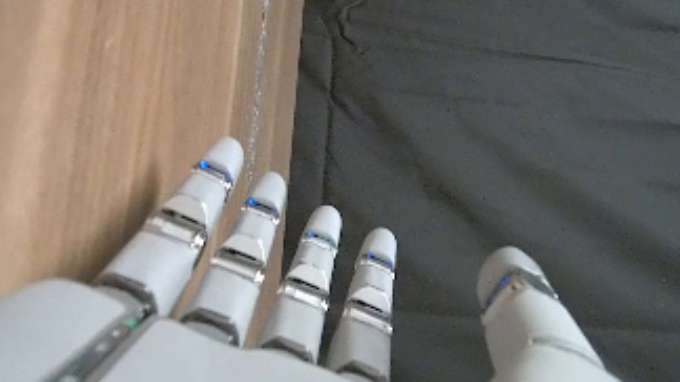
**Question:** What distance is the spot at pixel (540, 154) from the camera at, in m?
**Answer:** Roughly 0.688 metres.

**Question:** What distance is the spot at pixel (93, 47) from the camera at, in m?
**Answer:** Roughly 0.139 metres.

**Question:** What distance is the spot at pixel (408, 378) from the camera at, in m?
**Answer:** Roughly 0.582 metres.

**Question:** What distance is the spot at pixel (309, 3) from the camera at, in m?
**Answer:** Roughly 0.728 metres.

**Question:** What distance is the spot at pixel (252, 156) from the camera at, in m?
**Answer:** Roughly 0.380 metres.

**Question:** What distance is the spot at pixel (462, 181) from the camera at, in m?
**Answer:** Roughly 0.665 metres.

